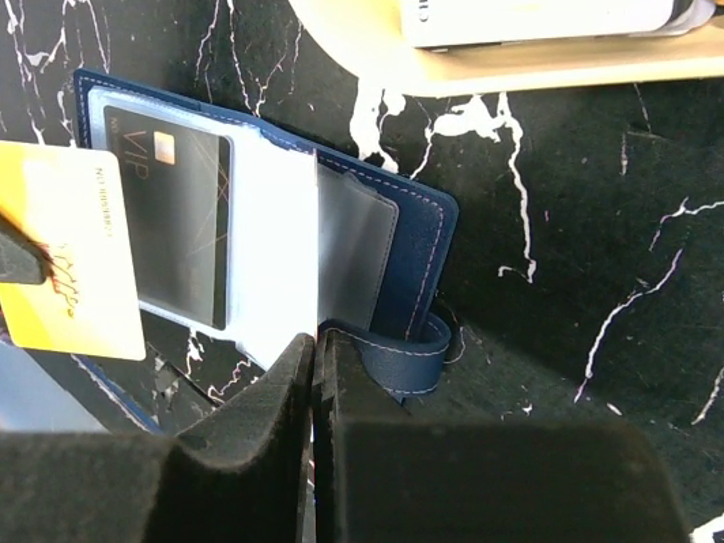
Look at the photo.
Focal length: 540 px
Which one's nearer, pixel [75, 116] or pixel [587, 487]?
pixel [587, 487]
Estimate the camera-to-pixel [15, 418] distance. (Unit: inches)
21.2 inches
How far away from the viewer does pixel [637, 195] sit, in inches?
5.0 inches
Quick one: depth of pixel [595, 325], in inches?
5.7 inches
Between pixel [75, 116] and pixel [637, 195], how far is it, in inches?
9.7 inches
